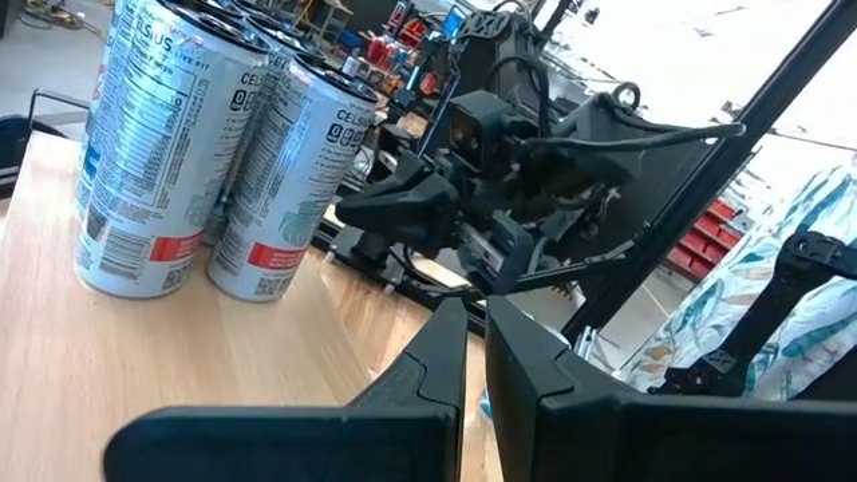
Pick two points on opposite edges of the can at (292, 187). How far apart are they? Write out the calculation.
Actual size: about 5.3 cm
Edges: (245, 166), (329, 203)
Size in pixels = sqrt((329 - 245)^2 + (203 - 166)^2) = 92 px
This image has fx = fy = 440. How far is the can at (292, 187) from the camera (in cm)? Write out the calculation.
Distance from the camera = focal length * actual size / size in pixels = 440 * 5.3 / 92 = 25.3 cm
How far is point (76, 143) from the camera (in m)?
0.335
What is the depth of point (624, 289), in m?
0.685
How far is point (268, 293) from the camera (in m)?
0.299
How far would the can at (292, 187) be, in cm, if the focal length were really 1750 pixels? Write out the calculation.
Distance from the camera = focal length * actual size / size in pixels = 1750 * 5.3 / 92 = 100.8 cm
